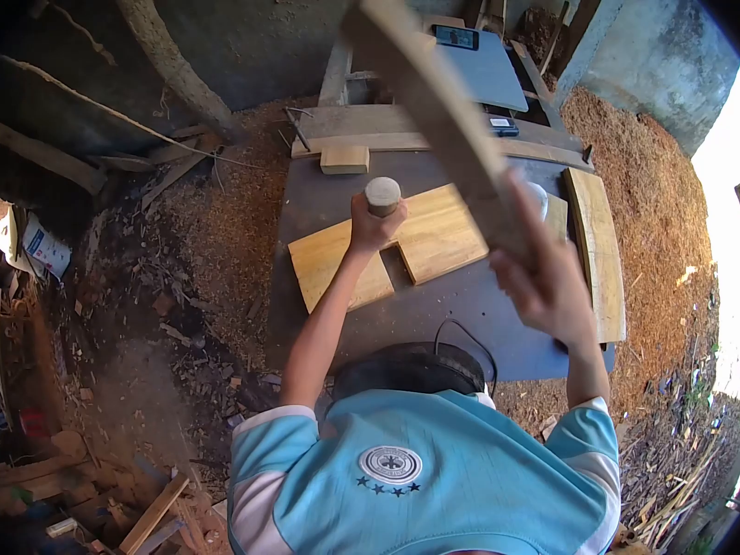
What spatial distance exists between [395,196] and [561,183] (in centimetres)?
53.7

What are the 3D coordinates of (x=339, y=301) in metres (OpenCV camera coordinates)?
(-0.041, 0.033, 0.379)

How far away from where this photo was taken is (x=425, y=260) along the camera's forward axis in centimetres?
51.2

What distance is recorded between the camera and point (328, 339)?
14.50 inches

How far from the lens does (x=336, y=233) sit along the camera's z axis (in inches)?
20.88

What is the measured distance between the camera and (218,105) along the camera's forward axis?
1.048m

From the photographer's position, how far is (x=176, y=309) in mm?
1299

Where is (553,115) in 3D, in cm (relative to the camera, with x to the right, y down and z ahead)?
(56.2, -49.9, 62.9)

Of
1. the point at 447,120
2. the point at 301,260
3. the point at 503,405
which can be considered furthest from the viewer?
the point at 503,405

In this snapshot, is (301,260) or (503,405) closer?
(301,260)

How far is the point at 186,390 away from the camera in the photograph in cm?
123.7

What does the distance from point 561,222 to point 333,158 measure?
0.507 metres

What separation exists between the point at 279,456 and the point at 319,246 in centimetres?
38.1

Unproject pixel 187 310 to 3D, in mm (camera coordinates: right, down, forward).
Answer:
(-979, 168, 1295)

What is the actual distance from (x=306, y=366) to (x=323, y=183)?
409 millimetres

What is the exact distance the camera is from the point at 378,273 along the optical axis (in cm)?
51.2

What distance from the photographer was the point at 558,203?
512 millimetres

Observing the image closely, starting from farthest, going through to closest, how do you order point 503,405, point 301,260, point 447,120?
point 503,405, point 301,260, point 447,120

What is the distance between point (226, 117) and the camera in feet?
3.680

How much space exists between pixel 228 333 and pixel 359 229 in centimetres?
117.2

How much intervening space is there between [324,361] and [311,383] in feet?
0.117
